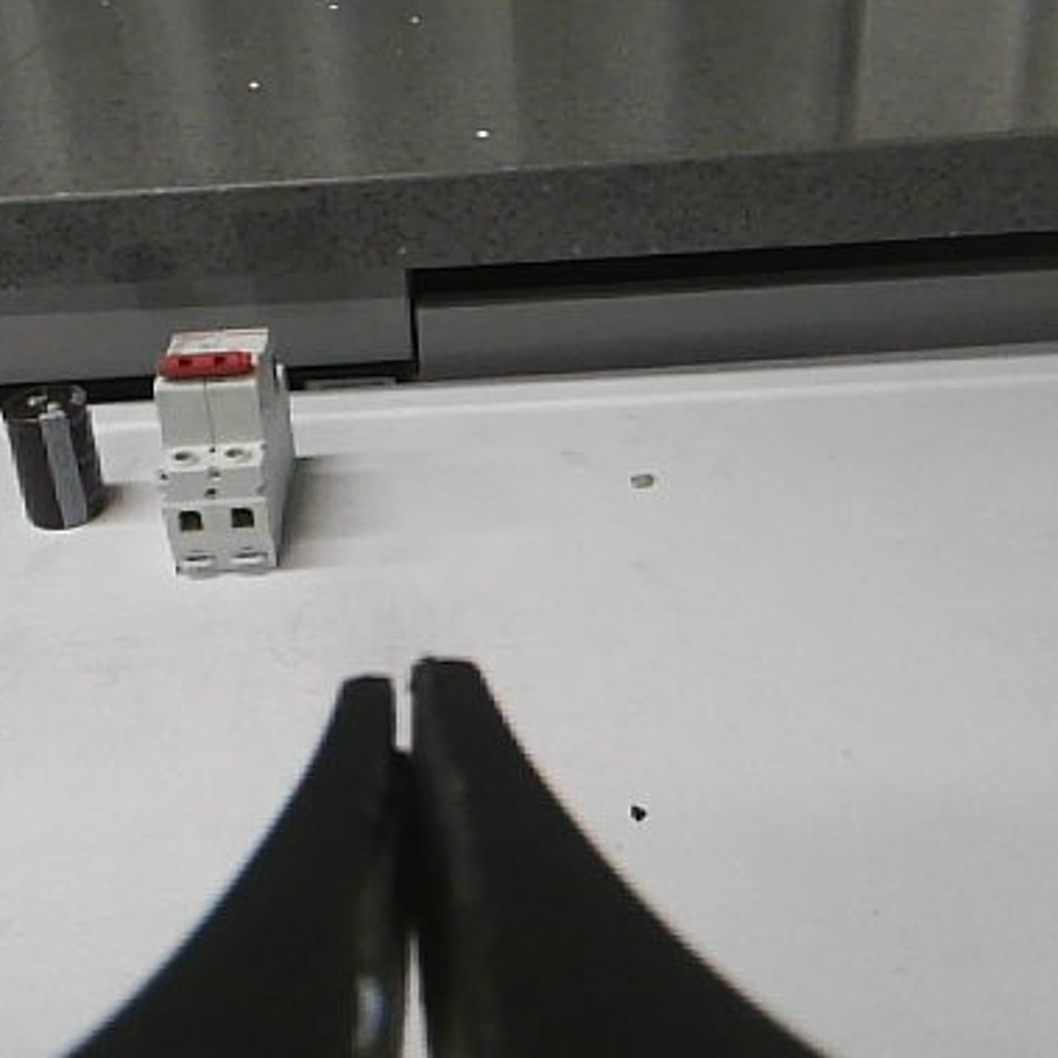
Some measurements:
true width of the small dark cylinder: 3 cm
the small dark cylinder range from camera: 48 cm
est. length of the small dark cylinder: 5 cm
